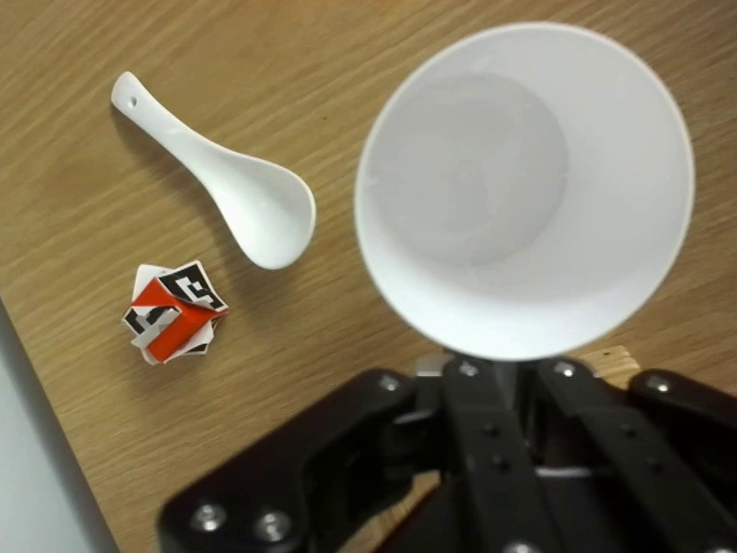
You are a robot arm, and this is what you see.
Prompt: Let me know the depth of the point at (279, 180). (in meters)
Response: 0.248 meters.

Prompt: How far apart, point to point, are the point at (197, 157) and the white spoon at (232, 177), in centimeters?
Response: 1.8 centimeters.

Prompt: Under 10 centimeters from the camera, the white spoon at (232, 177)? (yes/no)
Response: No.

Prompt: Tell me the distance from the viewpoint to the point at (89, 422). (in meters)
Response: 0.307 meters.

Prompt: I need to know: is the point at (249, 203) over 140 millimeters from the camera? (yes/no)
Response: Yes.

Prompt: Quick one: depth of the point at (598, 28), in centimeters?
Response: 22.5 centimeters.

